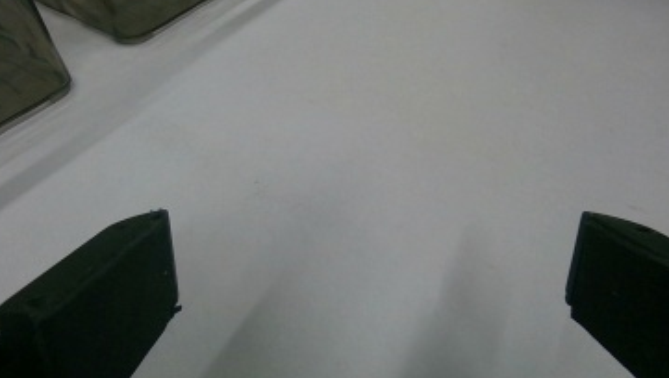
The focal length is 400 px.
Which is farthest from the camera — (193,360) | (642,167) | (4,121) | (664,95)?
(664,95)

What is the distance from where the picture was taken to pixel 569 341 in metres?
0.127

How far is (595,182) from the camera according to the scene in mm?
171

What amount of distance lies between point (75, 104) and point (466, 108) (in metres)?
0.174

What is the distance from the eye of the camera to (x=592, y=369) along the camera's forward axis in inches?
4.80

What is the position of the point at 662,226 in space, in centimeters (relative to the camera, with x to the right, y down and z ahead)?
(13.1, 1.5, 15.9)

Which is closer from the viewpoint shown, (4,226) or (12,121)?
(4,226)

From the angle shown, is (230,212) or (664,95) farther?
(664,95)

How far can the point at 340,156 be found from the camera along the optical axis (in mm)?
166

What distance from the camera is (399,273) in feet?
0.447

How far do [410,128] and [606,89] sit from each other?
0.119 meters

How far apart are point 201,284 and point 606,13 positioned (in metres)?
0.300

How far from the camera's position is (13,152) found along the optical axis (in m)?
0.152

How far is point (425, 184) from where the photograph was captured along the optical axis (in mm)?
162

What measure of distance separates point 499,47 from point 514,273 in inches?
5.72

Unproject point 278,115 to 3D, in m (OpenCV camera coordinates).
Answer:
(-0.024, -0.032, 0.178)

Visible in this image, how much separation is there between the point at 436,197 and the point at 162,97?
126 mm

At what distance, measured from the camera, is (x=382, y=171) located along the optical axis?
16.4cm

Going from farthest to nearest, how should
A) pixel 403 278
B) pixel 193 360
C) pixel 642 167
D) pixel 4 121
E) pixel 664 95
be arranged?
pixel 664 95, pixel 642 167, pixel 4 121, pixel 403 278, pixel 193 360

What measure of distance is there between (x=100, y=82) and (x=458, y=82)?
0.556 feet

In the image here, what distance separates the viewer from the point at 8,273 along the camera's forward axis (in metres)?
0.123

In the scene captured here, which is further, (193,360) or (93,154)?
(93,154)

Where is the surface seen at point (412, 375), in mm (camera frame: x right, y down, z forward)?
(23, 55, 116)
